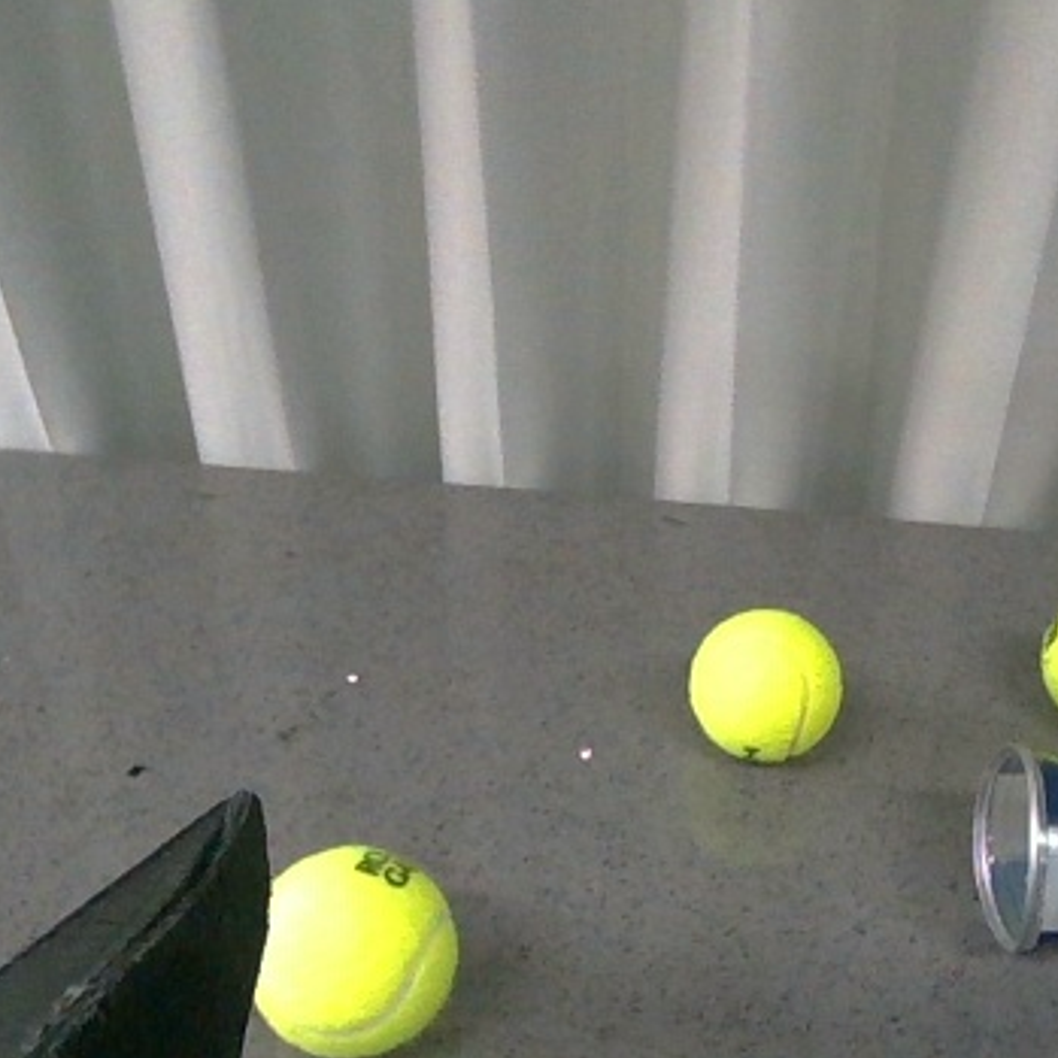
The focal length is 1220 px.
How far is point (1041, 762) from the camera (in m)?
0.443
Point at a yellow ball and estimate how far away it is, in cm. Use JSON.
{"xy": [356, 968], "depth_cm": 36.3}
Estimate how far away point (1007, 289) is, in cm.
65.9
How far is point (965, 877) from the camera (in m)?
0.485
